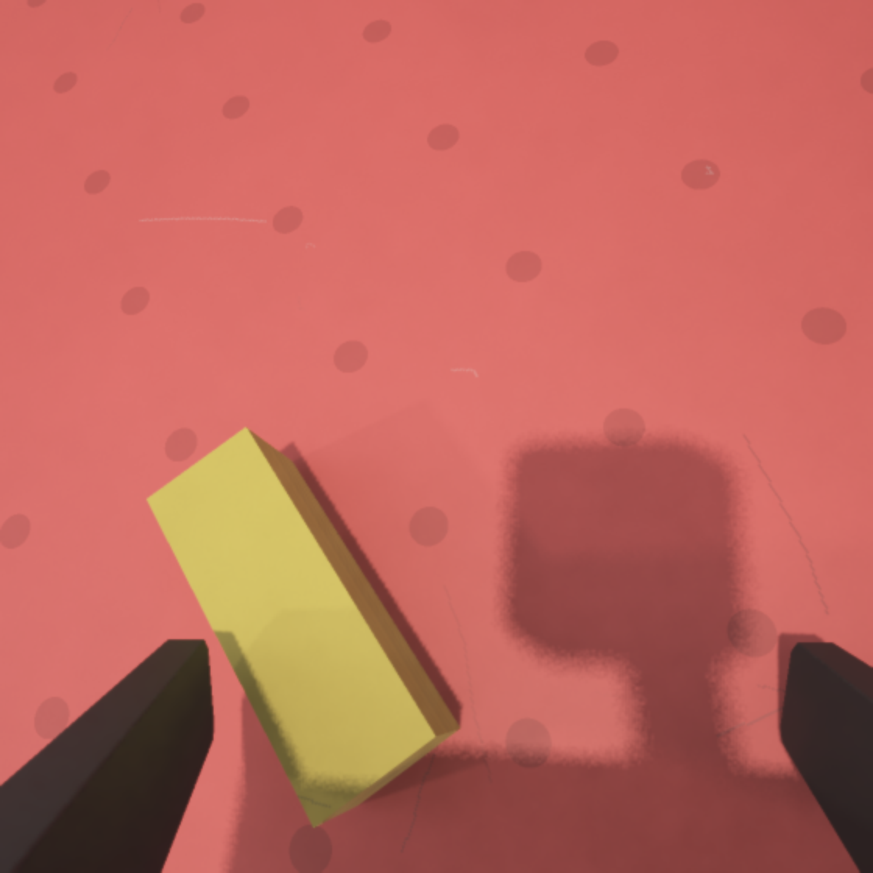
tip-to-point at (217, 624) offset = left by 2 inches, up by 0 inches, forward by 0 inches
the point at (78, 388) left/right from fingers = left by 4 inches
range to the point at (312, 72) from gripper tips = 6 inches
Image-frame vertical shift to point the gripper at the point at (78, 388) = up
